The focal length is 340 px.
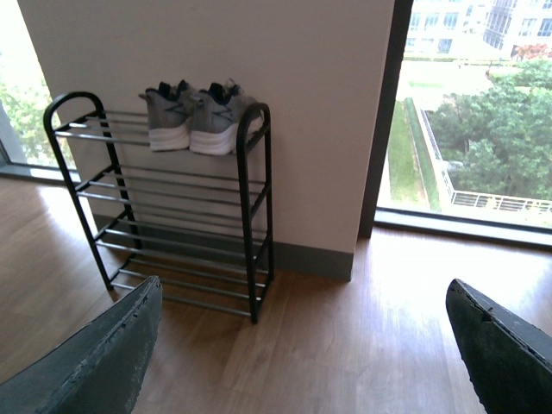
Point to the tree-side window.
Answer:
(470, 113)

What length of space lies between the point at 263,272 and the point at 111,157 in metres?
0.559

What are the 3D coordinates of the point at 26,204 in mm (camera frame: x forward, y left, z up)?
(1506, 1107, 28)

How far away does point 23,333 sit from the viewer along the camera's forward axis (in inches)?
37.71

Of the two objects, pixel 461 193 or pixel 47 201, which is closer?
pixel 461 193

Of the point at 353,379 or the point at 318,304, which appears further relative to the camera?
the point at 318,304

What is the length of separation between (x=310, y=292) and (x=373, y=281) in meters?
0.205

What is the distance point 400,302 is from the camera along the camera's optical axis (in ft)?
3.294

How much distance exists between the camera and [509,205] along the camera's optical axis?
119.9 cm

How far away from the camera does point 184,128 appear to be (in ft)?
2.301

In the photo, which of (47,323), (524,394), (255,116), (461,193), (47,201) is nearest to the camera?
(524,394)

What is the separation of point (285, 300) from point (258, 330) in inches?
5.15

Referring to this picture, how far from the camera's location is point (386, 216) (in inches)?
50.47

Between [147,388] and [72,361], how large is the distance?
885 millimetres

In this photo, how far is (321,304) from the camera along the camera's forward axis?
1004mm

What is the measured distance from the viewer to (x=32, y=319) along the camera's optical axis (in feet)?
3.267

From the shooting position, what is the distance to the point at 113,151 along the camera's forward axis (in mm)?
966

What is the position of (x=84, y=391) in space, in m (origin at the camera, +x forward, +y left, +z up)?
(0.065, 0.037, -0.035)
